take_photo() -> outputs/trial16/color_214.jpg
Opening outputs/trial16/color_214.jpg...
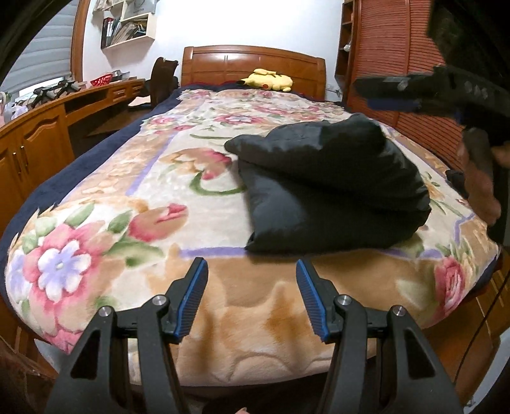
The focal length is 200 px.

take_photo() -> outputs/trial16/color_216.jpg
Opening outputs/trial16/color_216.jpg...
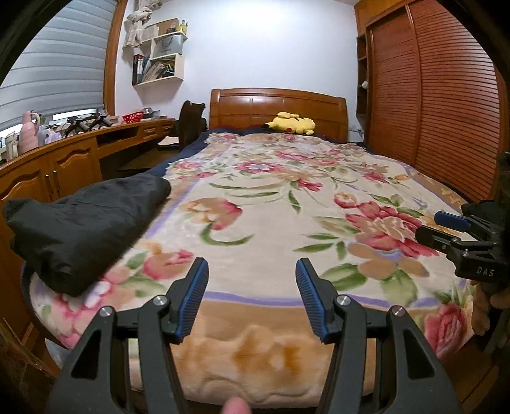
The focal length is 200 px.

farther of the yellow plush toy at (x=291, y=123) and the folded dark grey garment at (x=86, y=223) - The yellow plush toy.
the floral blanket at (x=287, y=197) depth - 21.0 inches.
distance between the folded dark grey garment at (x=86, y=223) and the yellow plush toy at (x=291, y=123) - 69.2 inches.
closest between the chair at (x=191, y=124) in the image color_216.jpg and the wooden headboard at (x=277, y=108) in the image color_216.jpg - The chair.
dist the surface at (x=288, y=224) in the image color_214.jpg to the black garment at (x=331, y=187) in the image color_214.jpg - 2.3 inches.
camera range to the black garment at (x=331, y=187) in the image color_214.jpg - 7.2 inches.
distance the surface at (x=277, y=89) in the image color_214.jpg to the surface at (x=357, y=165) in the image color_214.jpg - 66.8 inches.
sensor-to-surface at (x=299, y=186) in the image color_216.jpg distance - 24.2 inches.
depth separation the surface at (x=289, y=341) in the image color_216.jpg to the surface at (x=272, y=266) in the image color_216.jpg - 4.9 inches.
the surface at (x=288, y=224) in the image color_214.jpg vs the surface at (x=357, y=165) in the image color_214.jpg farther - The surface at (x=288, y=224) in the image color_214.jpg.
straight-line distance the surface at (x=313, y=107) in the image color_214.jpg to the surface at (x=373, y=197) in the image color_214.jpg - 52.4 inches.
